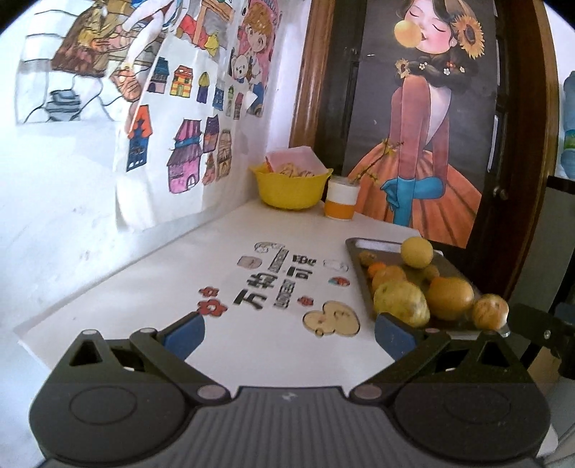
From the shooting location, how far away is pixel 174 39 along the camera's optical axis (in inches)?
9.41

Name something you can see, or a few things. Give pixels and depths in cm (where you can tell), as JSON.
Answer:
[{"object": "orange-and-white cup", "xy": [341, 202], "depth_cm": 64.3}, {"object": "oval yellow fruit", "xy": [451, 297], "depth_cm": 26.5}, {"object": "yellow-green pear", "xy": [401, 302], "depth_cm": 23.8}, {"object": "white table", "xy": [201, 274], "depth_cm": 31.6}, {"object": "round yellow fruit", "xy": [417, 252], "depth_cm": 41.3}, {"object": "metal tray", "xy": [376, 247]}]

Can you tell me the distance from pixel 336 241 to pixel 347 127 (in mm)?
598

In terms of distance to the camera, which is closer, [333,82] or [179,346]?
[179,346]

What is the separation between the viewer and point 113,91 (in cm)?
19.6

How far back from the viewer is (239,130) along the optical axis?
21.49 inches

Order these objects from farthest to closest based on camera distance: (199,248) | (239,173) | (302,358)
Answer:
(239,173), (199,248), (302,358)

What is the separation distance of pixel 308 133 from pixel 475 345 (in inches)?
30.00

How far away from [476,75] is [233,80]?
0.979 meters

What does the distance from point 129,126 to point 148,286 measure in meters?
0.184

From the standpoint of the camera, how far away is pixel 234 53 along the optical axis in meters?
0.411

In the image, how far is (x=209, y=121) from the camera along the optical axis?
382 mm

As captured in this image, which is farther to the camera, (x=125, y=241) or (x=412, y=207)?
(x=412, y=207)

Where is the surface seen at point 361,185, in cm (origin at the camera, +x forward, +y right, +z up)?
(96.7, 27.6, 24.1)

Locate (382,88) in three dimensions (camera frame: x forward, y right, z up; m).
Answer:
(0.819, 0.348, 0.600)

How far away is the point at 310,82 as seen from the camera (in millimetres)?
676

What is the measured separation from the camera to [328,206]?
66.4 centimetres

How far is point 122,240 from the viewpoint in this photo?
27.8 centimetres
